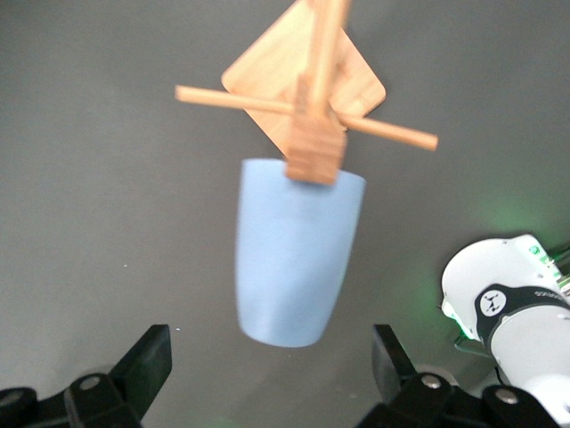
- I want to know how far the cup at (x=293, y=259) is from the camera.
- 7.3 inches
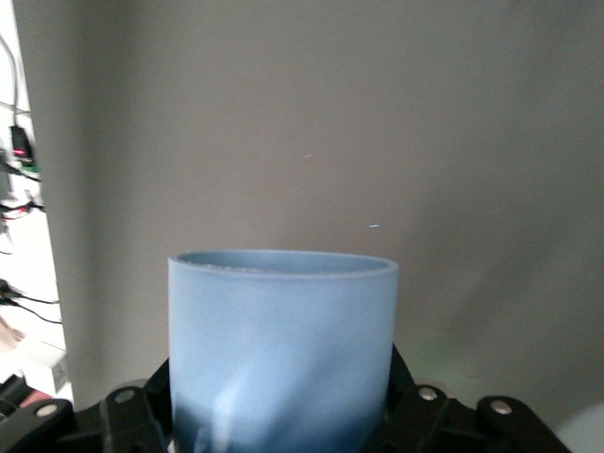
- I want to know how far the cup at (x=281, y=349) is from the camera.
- 3.6 inches
